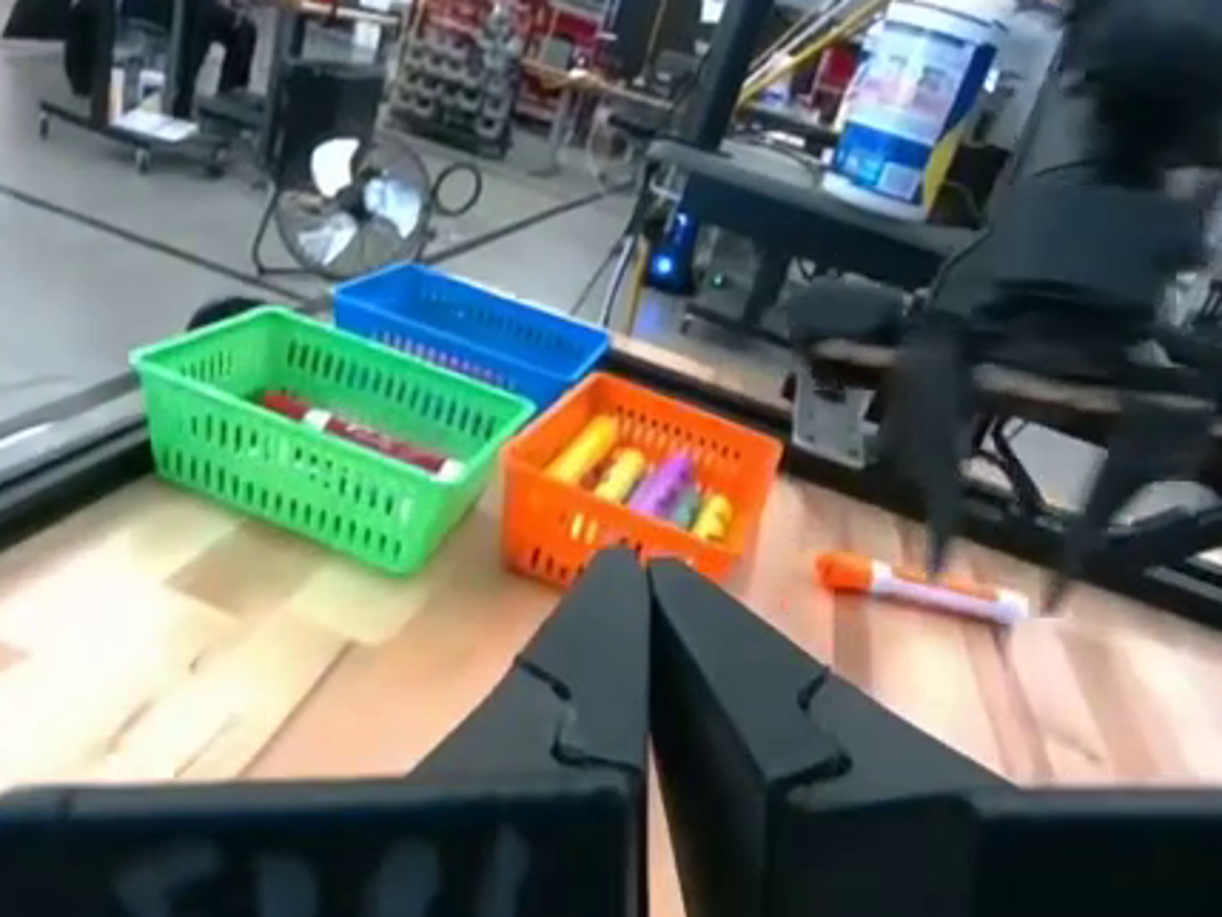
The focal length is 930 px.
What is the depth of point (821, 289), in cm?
36.0
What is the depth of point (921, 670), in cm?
43.9
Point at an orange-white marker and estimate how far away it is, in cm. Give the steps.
Location: (855, 576)
Edges: (815, 568), (1028, 607)
Size in the image = sqrt((1028 - 815)^2 + (607 - 568)^2) = 217 px
True size: about 12.1 cm
Distance = focal length * true size / size in the image = 930 * 12.1 / 217 = 51.9 cm
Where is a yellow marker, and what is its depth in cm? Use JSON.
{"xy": [591, 448], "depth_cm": 48.1}
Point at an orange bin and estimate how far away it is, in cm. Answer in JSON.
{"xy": [565, 522], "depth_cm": 39.5}
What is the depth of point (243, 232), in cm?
340.7
